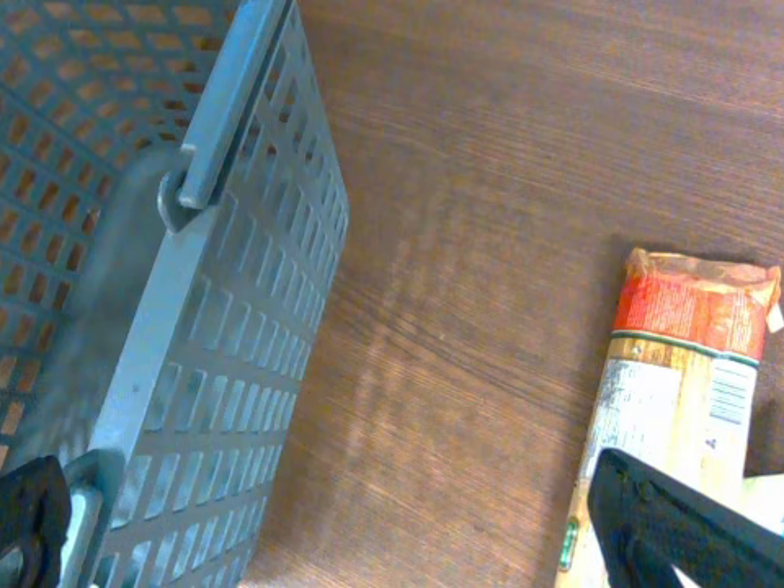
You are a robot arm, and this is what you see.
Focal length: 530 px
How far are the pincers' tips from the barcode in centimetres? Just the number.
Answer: 34.1
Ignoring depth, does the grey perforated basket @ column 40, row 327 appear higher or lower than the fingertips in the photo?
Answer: higher
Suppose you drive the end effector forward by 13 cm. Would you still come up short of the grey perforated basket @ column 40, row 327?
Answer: yes
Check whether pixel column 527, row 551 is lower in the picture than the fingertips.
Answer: yes
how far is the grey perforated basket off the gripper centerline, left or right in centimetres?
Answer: 24.7 to the left
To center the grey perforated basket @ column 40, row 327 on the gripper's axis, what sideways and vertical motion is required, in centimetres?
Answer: 24.7 to the left, 14.7 down
